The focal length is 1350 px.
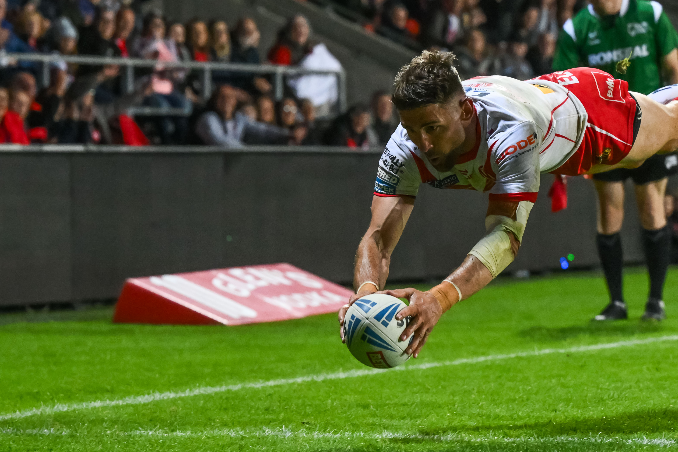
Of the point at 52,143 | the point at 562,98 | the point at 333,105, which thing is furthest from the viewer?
the point at 333,105

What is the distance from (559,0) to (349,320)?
1487 centimetres

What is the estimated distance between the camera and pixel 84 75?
12673 mm

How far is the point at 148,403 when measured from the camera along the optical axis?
262 inches

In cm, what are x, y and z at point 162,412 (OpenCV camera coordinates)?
(-82, 87, 636)

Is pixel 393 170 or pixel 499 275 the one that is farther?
pixel 499 275

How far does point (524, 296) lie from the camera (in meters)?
12.6

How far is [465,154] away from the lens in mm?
5623

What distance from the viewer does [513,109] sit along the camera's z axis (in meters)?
5.67

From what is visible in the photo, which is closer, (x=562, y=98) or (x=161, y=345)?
(x=562, y=98)

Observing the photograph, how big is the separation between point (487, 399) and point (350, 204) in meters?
7.10

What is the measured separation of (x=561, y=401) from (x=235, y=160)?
6.85 metres

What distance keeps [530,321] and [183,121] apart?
4549 mm

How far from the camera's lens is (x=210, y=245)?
1259 cm

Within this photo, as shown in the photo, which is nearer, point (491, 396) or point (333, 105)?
point (491, 396)

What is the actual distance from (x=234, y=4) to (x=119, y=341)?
26.3 ft

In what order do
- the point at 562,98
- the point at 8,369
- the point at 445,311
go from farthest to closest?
1. the point at 8,369
2. the point at 562,98
3. the point at 445,311

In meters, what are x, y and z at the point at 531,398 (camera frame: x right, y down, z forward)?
(0.93, 0.83, 6.51)

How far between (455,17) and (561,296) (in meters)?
6.33

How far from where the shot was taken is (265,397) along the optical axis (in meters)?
6.79

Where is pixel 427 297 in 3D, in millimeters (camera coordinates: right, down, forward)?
(335, 270, 5115)

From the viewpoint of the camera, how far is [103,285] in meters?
12.0

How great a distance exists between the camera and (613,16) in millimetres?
9456
